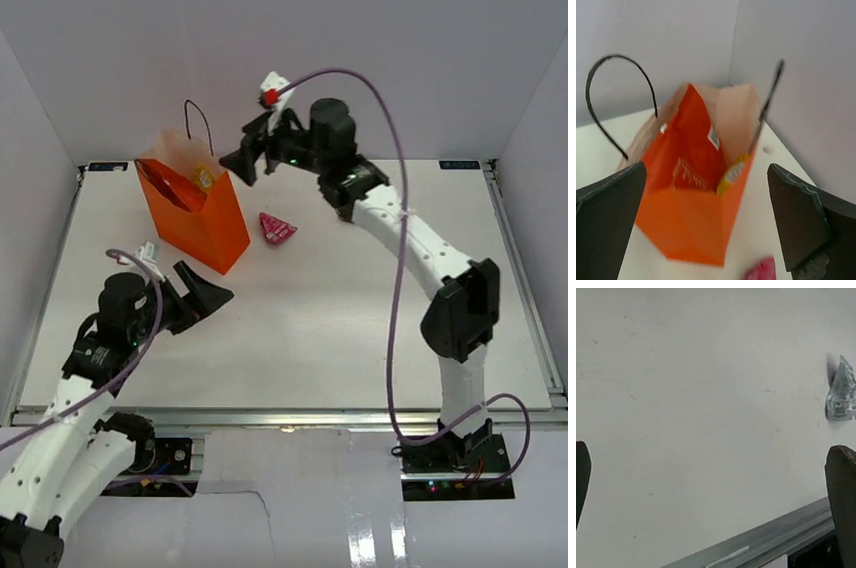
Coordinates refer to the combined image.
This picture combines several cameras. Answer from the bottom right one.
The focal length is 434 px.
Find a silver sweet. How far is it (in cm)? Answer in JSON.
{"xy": [842, 388], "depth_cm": 62.7}
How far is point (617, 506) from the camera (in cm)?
35.6
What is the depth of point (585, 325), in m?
0.334
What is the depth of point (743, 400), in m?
0.480
